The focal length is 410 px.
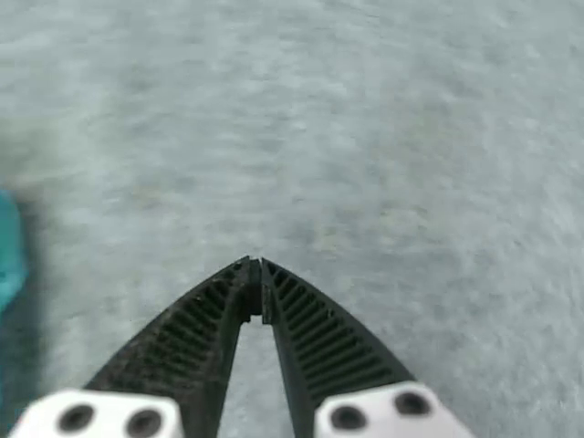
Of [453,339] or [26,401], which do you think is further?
[453,339]

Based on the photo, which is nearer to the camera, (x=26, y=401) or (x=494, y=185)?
(x=26, y=401)

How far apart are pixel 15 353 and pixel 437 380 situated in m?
0.174

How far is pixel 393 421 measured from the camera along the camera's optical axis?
0.239 feet

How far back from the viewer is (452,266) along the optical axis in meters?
0.194

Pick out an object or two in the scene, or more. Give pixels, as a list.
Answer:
- teal shirt [8, 251]

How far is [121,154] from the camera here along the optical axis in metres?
0.171

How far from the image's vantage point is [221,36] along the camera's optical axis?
0.185 m

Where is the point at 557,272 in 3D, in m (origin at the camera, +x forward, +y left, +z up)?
(0.205, -0.133, -0.029)

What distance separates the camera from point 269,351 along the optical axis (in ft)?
0.569

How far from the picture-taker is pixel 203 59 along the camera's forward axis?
0.597 ft

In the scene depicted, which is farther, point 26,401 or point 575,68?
point 575,68

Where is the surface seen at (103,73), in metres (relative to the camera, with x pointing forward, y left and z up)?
(0.172, 0.076, 0.058)

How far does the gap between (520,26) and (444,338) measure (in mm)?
165

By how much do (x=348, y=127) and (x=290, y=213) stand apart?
0.049 m

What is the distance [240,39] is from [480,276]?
0.512ft

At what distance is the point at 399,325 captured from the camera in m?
0.186

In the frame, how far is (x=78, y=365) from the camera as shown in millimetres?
160
